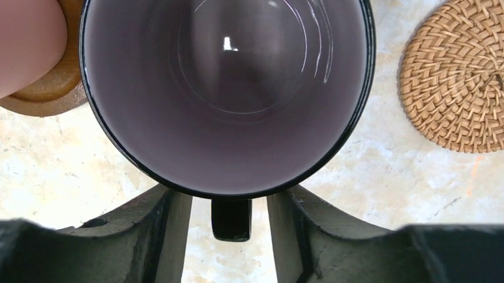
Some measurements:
Relative to the end effector, the tan woven coaster at (456, 74) falls on the right.
Horizontally, the brown coaster at (53, 95) is offset from the gripper to the left.
